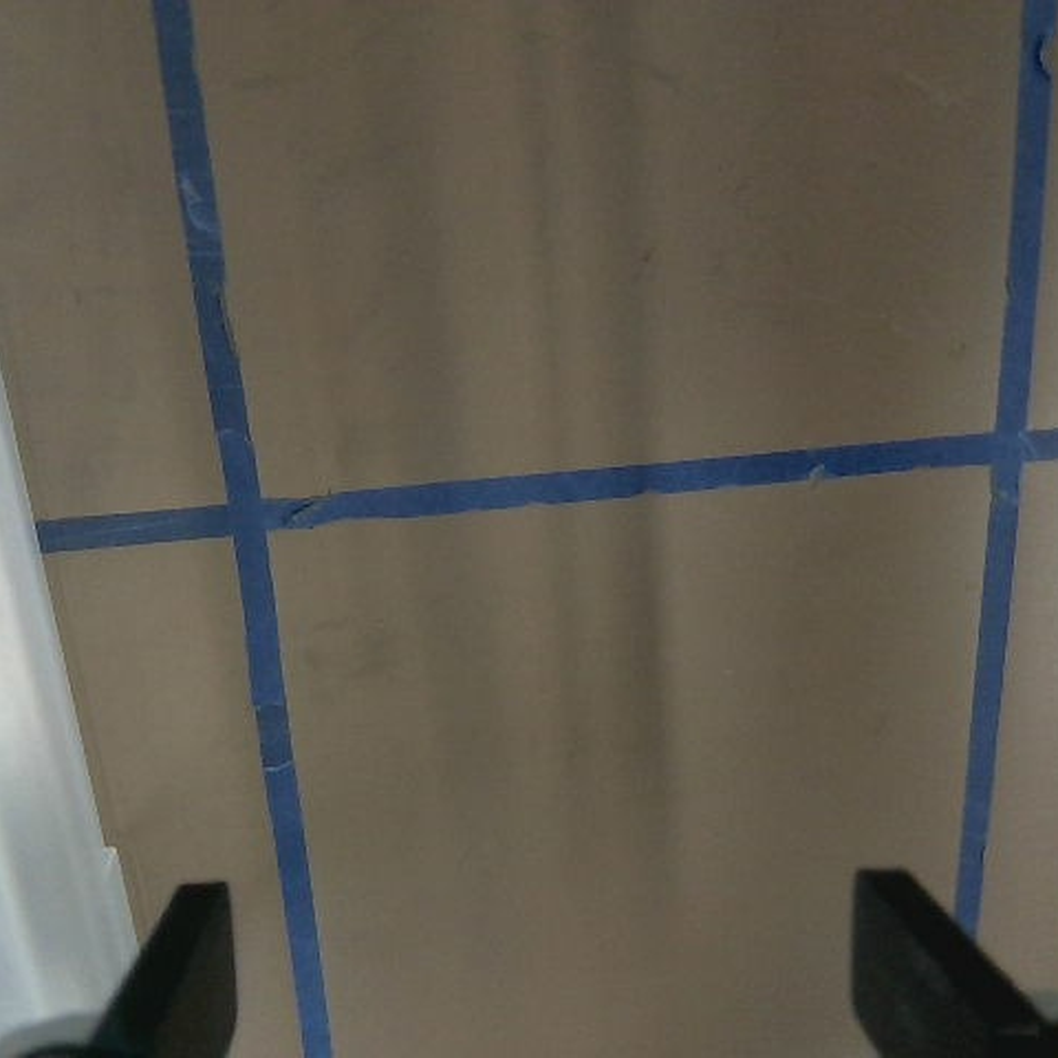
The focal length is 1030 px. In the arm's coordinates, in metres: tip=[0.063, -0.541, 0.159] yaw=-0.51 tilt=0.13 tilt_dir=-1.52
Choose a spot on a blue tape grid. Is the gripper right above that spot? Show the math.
Blue tape grid: pixel (635, 481)
Going straight down, the gripper lands at: (459, 597)
Error right in the image ≈ 0.055 m
Error up in the image ≈ 0.035 m
Image right, in the arm's axes = (cos(yaw), sin(yaw)) = (cos(-0.51), sin(-0.51)) = (0.873, -0.488)
Image up, in the arm's axes = (-sin(yaw), cos(yaw)) = (0.488, 0.873)
Move = error right × image right + error up × image up = 0.055 × (0.873, -0.488) + 0.035 × (0.488, 0.873) = (0.065, 0.004) m
Goal = tip + move = (0.063, -0.541) + (0.065, 0.004) = (0.128, -0.537) m
Length of the move = √(0.065² + 0.004²) = 0.065 m
Lined up (within 0.02 m)? 0.065 ≥ 0.02, so no
